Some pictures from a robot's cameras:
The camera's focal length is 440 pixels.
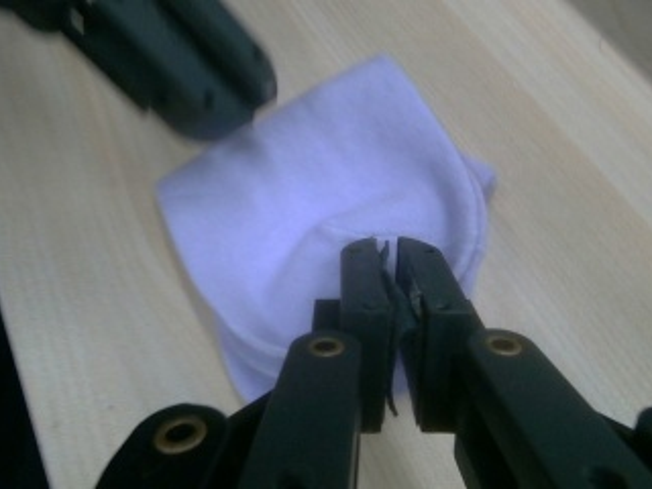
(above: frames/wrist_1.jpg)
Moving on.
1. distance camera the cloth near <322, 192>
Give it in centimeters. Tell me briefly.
Looks like 11.3 cm.
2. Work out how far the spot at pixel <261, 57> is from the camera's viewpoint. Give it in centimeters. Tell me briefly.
Somewhere near 10.8 cm.
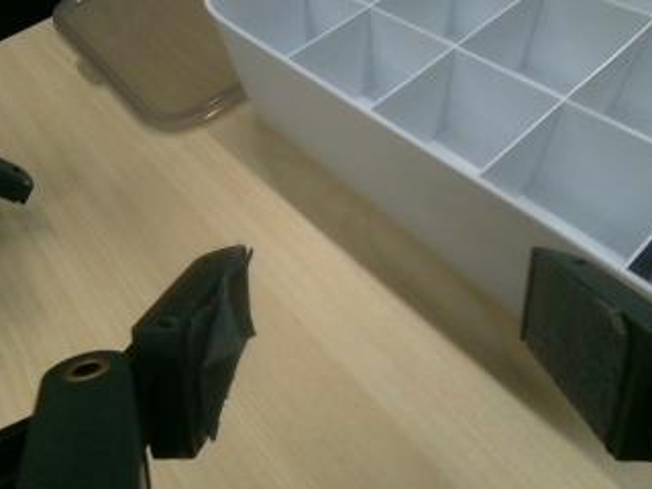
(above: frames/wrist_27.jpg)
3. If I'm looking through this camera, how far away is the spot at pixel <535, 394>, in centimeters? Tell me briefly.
Close to 18.0 cm.
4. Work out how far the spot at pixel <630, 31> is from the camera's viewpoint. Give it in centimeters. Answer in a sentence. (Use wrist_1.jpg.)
Its depth is about 16.5 cm.
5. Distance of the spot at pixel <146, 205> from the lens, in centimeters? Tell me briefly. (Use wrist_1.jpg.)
About 15.3 cm.
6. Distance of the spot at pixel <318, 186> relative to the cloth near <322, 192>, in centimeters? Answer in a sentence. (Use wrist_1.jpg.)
It's about 0.2 cm.
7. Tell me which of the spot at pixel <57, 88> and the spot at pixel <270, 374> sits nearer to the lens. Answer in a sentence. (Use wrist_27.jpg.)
That's the spot at pixel <270, 374>.
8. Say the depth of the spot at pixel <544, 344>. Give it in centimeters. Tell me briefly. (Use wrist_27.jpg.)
Depth: 9.0 cm.
